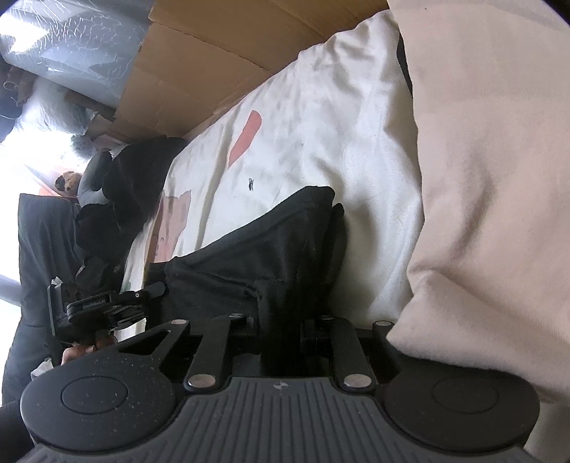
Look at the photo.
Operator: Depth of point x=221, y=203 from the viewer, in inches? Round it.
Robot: 11 inches
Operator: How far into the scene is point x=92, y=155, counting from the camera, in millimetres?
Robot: 724 millimetres
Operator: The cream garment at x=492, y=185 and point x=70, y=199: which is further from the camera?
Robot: point x=70, y=199
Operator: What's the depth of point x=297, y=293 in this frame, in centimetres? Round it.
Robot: 12 centimetres
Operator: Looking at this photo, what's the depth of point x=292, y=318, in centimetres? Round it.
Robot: 11 centimetres
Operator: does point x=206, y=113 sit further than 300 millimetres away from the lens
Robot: yes
